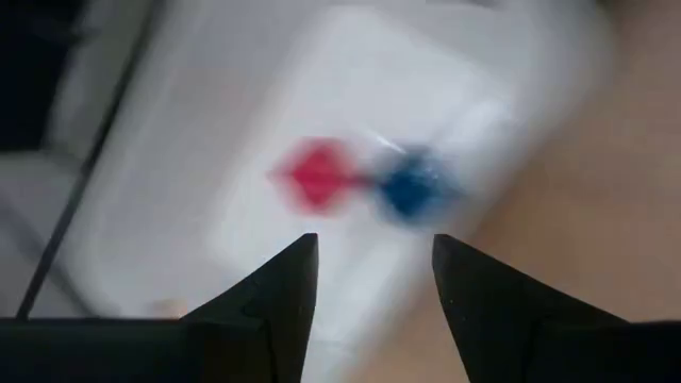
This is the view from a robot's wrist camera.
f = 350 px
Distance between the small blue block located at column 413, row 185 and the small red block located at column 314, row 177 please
about 0.060 meters
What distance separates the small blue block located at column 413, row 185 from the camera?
about 0.193 meters
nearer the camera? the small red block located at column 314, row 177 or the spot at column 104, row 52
the small red block located at column 314, row 177
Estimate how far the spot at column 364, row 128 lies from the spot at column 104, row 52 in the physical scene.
about 0.226 meters
